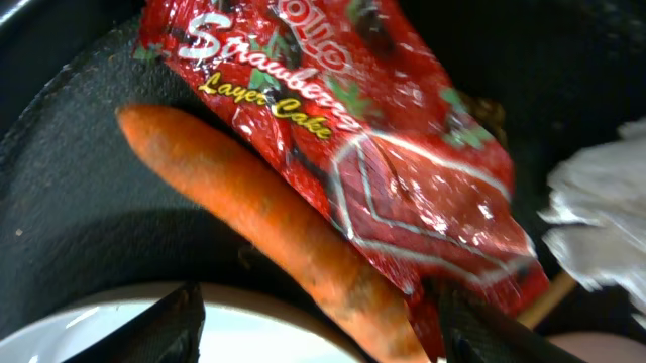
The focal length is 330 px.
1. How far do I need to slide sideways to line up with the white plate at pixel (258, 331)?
2.6 cm to the left, more or less.
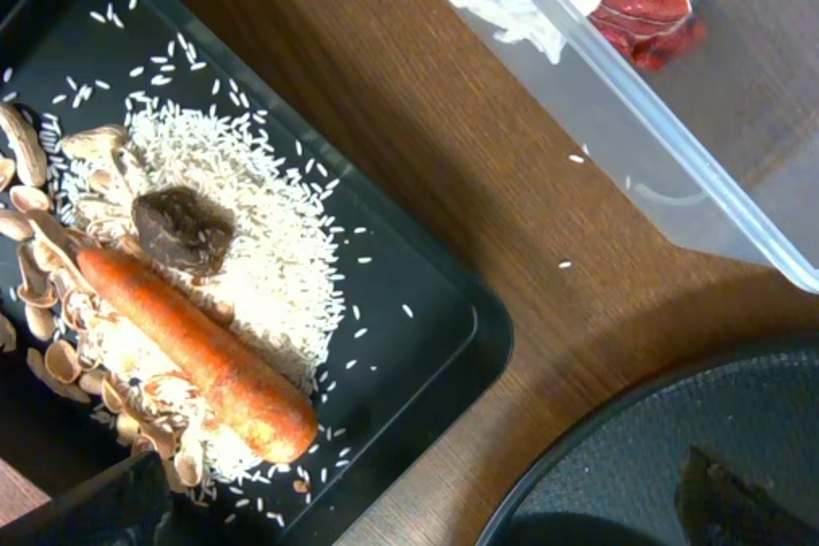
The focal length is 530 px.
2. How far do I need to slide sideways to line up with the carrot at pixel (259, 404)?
7.1 cm to the left, more or less.
